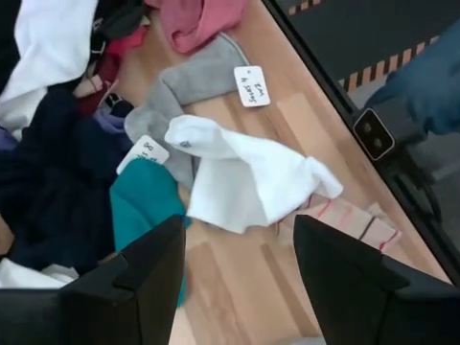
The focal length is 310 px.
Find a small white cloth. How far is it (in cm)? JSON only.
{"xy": [259, 178], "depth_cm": 27.4}
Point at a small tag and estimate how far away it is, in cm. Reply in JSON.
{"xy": [247, 73], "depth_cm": 35.4}
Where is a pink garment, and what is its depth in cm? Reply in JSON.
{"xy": [195, 18], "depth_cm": 38.8}
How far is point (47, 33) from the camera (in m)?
0.311
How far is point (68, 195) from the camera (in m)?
0.294
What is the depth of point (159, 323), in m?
0.073
